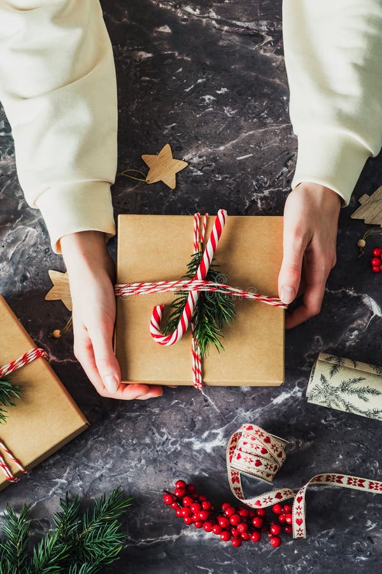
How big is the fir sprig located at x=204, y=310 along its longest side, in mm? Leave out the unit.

113

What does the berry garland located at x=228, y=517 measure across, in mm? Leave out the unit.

43

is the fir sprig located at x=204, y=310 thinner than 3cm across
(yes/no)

No.

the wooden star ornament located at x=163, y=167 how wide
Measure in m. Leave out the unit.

0.047

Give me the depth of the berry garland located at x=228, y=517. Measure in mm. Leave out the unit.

893

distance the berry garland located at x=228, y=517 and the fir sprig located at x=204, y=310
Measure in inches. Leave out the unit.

10.5

